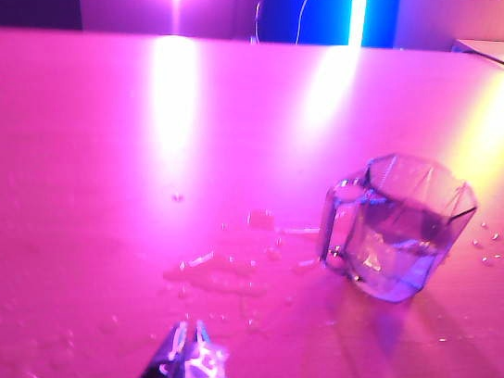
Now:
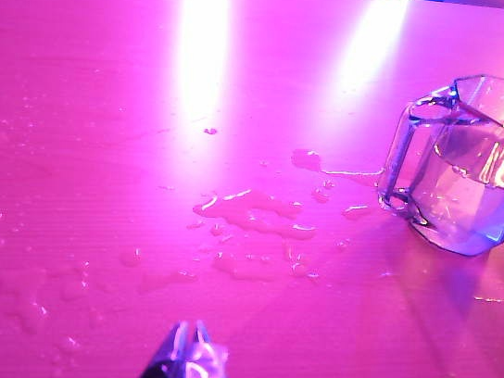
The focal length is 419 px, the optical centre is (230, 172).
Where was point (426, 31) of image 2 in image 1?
[372, 84]
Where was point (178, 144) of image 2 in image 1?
[149, 213]
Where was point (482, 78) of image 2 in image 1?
[393, 157]
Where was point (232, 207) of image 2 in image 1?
[196, 271]
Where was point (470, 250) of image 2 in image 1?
[396, 297]
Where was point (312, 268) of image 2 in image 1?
[264, 323]
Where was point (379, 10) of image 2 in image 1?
[332, 62]
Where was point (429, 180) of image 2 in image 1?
[356, 241]
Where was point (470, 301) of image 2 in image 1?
[394, 343]
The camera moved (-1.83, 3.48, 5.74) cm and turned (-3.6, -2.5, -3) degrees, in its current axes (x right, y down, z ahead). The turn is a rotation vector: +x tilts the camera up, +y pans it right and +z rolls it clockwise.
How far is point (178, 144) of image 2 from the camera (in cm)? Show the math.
In image 1: (149, 213)
Lens distortion: small
Corrected for the turn = (149, 213) rotated by (3.6, 2.5, 3) degrees = (167, 183)
Shift in y = 183 - 144 = 39 px
Pixels from centre = 183 - 172 = 11 px
Depth = (focal length * move down - pixels from centre * move ahead) / shift = (419 * 3.48 - 11 * 5.74) / 39 = (1458.12 - 63.14) / 39 = 1394.98 / 39 = 35.8 cm
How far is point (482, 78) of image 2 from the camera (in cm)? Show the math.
In image 1: (393, 157)
Lens distortion: small
Corrected for the turn = (393, 157) rotated by (3.6, 2.5, 3) degrees = (416, 139)
Shift in x = 416 - 482 = -66 px
Pixels from centre = 416 - 230 = 186 px
Depth = (focal length * move right - pixels from centre * move ahead) / shift = (419 * (-1.83) - 186 * 5.74) / (-66) = (-766.77 - 1067.64) / (-66) = -1834.41 / (-66) = 27.8 cm
